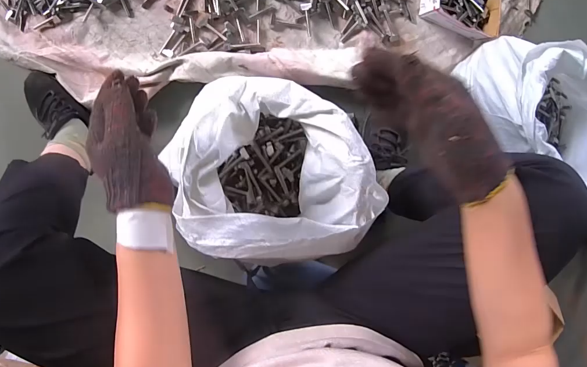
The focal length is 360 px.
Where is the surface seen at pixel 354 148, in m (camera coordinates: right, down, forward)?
(0.067, -0.038, 0.383)

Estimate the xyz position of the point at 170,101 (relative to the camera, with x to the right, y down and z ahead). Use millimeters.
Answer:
(-216, -149, 597)

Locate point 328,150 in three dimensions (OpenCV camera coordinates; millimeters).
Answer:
(41, -37, 405)

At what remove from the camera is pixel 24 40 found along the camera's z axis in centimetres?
50.8

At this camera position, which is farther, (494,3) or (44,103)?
(494,3)

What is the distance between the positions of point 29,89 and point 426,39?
0.761 metres

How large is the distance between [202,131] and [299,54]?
26.4 cm

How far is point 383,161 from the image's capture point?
56.7 cm

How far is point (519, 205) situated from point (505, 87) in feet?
1.087

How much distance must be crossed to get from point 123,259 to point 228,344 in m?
0.154

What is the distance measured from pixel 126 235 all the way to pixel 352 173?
0.242 metres

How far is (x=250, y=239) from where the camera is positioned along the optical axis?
40.9cm

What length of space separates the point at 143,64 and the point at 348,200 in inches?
16.52

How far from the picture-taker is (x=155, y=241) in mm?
285

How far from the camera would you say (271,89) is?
15.91 inches

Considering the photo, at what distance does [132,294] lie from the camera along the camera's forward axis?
0.274m

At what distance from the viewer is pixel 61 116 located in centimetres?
46.9

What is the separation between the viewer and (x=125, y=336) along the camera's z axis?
26.8cm

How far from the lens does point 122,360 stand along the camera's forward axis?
10.40 inches
